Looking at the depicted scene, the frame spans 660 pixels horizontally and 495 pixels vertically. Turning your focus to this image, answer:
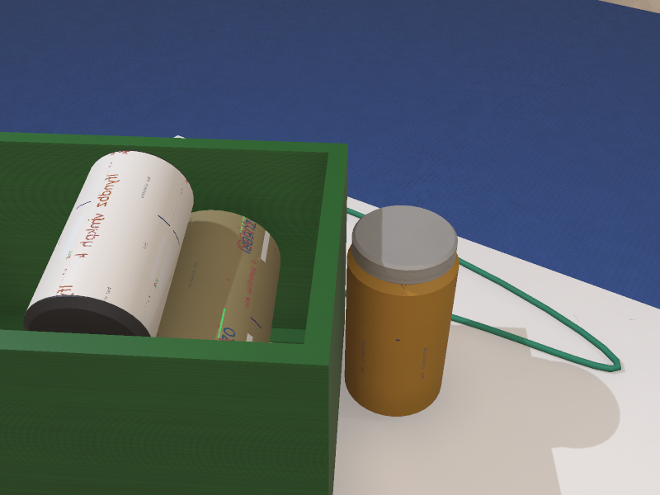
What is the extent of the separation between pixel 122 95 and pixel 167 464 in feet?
7.88

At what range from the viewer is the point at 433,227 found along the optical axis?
0.45m

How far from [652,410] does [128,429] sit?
37.2cm

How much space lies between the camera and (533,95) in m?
2.58

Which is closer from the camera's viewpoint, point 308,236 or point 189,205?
point 189,205

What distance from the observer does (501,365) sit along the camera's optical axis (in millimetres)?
546

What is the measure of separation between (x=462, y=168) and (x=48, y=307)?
6.376 feet

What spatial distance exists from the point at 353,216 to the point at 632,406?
30.8 centimetres

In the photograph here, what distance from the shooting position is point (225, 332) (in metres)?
0.40

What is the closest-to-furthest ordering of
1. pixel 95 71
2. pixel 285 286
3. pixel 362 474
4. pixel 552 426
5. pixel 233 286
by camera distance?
pixel 233 286 → pixel 362 474 → pixel 552 426 → pixel 285 286 → pixel 95 71

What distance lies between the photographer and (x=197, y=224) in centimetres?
46.0

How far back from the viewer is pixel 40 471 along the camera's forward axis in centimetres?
38.9

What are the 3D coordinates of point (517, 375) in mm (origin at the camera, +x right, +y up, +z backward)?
(144, -98, -538)

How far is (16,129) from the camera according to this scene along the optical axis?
2378mm

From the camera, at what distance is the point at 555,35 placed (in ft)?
9.96

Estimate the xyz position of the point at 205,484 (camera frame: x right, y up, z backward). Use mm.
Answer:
(-69, -130, -387)

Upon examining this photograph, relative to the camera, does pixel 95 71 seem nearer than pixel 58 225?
No

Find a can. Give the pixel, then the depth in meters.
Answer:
[115, 250], 0.366 meters
